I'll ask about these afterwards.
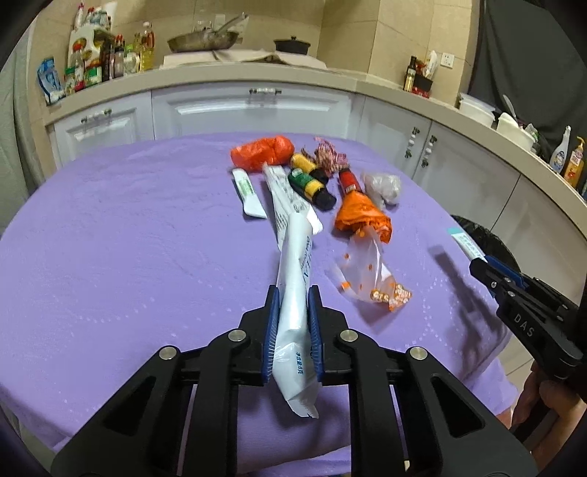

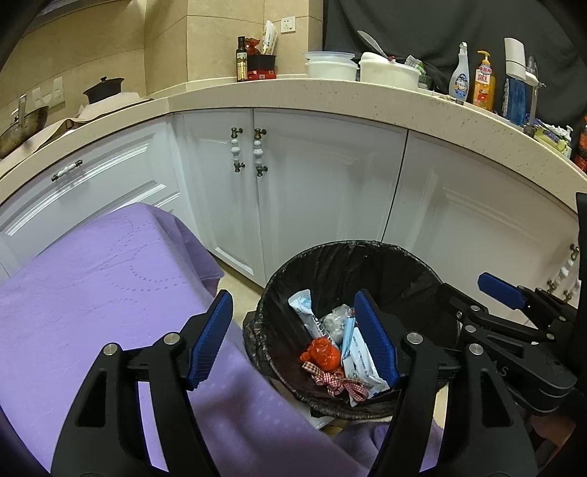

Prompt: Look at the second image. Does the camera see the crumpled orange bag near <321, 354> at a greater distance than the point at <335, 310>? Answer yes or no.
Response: no

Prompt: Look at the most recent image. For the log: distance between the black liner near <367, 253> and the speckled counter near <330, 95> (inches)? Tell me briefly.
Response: ~11 inches

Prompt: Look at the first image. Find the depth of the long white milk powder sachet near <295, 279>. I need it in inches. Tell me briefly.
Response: 5 inches.

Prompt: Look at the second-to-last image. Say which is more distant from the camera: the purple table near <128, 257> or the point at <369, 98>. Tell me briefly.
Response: Farther: the point at <369, 98>

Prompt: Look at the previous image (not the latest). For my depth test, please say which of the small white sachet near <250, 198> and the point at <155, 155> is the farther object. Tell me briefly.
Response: Farther: the point at <155, 155>

